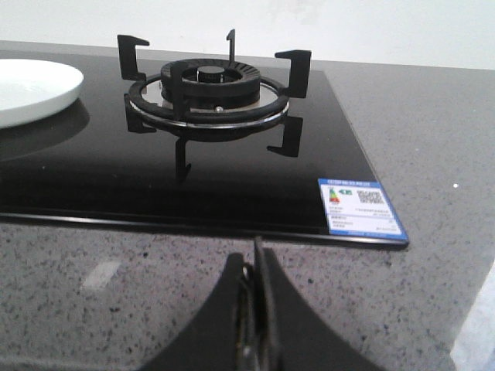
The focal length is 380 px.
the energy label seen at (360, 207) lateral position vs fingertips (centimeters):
7.3 to the right
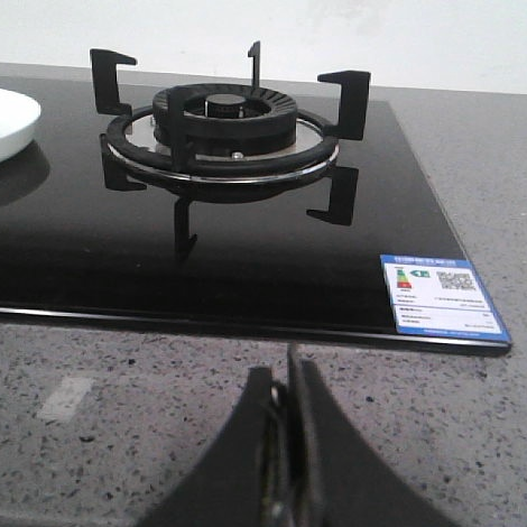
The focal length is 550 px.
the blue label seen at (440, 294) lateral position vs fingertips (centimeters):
7.3 to the right
